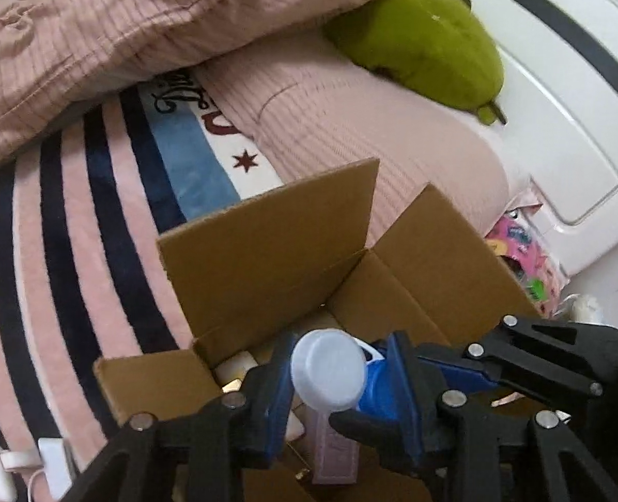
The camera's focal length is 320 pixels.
The z-distance from the camera to the surface at x=388, y=53 is 0.440 m.
The range from the camera to the surface at x=557, y=397 is 0.093 m.
The distance between the lens and the surface at x=324, y=175 is 0.158 m.
The depth of the surface at x=266, y=420 is 0.078 m.
The image puts the surface at x=606, y=292 at a depth of 0.480 m.
